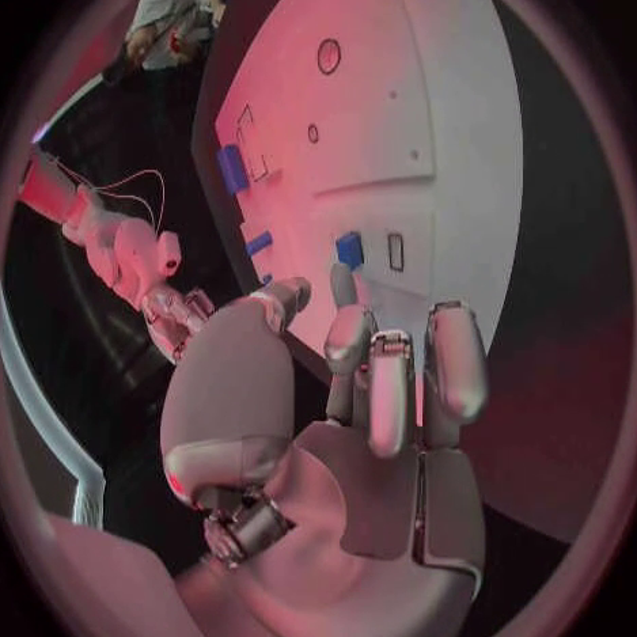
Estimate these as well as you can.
Prompt: If I drew a straight line from the point at (x=391, y=228) to the board at (x=452, y=155), how long would it be, in centimetres?
Response: 5.8 centimeters

Prompt: If I drew a straight line from the point at (x=279, y=182) to the point at (x=404, y=231), how long would it be, in centimetres?
Response: 14.5 centimeters

Prompt: If I drew a straight line from the point at (x=283, y=216) to the point at (x=420, y=150), how long would it be, in centimetres?
Response: 16.3 centimeters

Prompt: If I drew a straight line from the point at (x=416, y=302) to the point at (x=452, y=273), how long would it be, in centimetres?
Response: 3.8 centimeters

Prompt: Estimate depth: the board at (x=452, y=155). (Unit: centimetres)
Response: 7.1 centimeters

Prompt: distance from camera to the point at (x=391, y=228), in centimetres?
Response: 11.9 centimeters

Prompt: Depth of the point at (x=452, y=273) from the viewer, in centimetres?
Response: 10.4 centimeters

